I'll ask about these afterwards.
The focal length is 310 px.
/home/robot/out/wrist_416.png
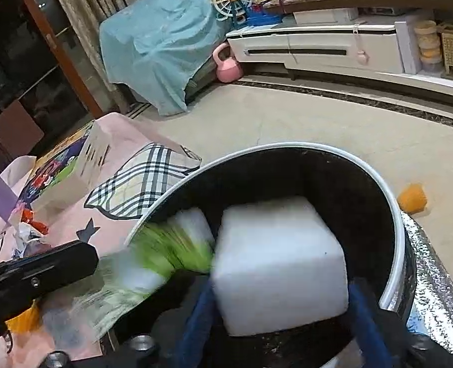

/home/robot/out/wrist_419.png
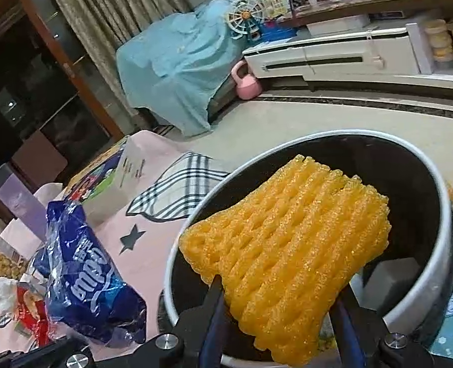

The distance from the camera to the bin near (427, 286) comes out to 11.1 centimetres.
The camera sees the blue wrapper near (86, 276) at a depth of 14.2 centimetres.
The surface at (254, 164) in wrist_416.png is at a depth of 25.9 centimetres.
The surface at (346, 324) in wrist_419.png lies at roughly 7.6 centimetres from the camera.
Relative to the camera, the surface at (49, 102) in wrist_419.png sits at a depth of 317.5 centimetres.
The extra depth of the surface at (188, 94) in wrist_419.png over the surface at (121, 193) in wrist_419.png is 141.7 centimetres.
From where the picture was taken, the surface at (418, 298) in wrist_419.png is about 10.8 centimetres away.
